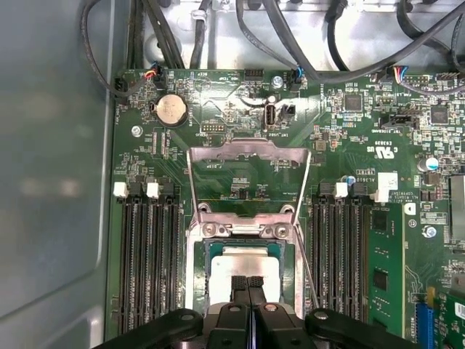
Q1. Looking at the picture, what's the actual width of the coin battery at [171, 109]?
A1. Looks like 2.4cm.

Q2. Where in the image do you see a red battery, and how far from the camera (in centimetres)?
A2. I can't spot any red battery.

